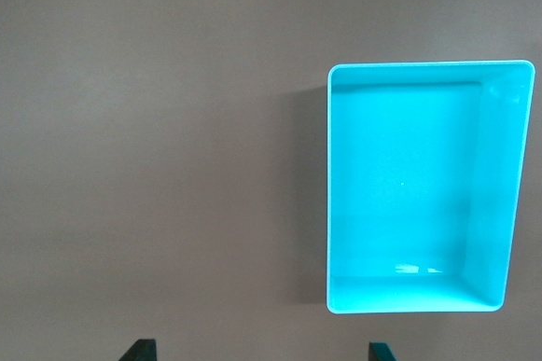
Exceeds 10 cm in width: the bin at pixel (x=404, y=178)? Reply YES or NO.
YES
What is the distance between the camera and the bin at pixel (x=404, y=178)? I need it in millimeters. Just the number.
552
